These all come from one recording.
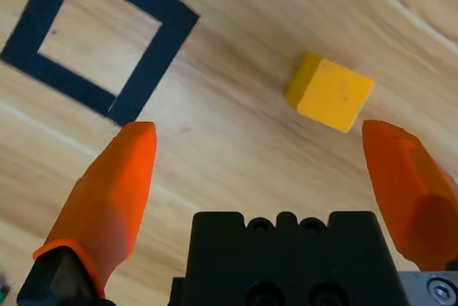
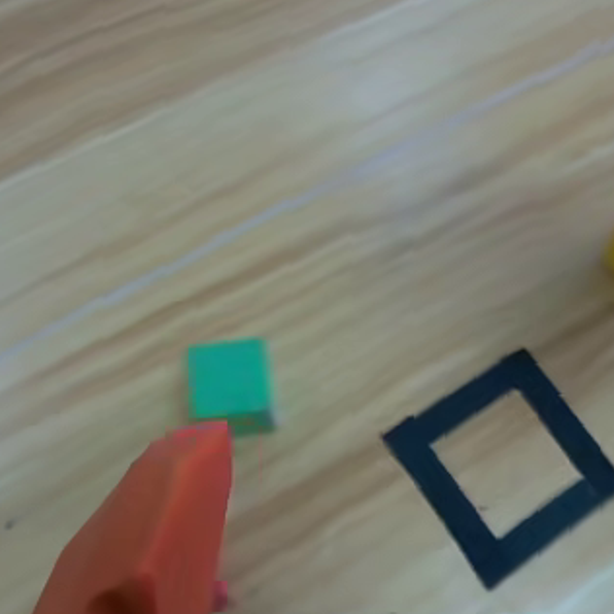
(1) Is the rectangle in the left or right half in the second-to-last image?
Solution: left
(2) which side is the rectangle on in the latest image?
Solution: right
